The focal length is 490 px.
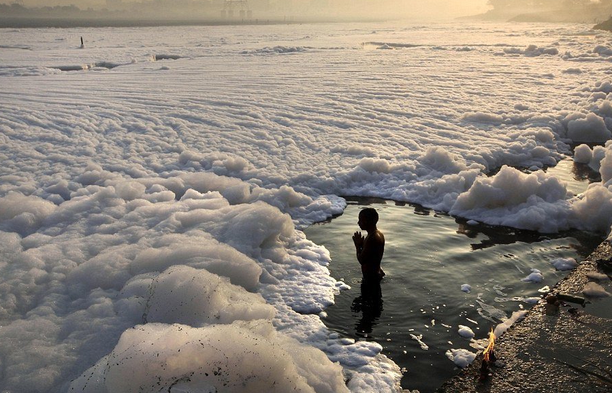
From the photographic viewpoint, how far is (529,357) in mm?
3457

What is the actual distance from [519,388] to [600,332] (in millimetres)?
1055

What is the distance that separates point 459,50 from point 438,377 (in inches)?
1309

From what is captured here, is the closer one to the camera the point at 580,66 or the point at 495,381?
the point at 495,381

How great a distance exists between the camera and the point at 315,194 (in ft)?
25.5

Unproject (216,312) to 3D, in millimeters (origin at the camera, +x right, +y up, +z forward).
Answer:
(-760, -981, 4101)

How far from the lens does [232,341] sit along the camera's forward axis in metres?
3.15

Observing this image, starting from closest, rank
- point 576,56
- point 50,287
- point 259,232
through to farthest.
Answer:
point 50,287 < point 259,232 < point 576,56

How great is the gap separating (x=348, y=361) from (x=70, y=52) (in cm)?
3340

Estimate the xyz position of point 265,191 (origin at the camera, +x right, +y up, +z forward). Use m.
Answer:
(-0.62, 0.08, 7.41)

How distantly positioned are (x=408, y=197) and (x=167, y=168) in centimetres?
416

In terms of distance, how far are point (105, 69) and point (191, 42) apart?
893 inches

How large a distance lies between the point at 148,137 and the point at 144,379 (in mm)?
7968

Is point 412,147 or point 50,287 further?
point 412,147

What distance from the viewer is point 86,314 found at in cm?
434

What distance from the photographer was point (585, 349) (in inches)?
138

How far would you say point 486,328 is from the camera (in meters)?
4.16

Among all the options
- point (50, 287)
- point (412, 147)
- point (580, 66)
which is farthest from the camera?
point (580, 66)

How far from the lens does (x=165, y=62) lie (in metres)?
24.7

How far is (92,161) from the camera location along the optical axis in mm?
8664

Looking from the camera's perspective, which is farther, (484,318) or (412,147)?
(412,147)

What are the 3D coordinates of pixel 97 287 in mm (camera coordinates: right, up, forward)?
(-2073, -902, 4821)

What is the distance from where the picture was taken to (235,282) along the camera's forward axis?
16.4 ft
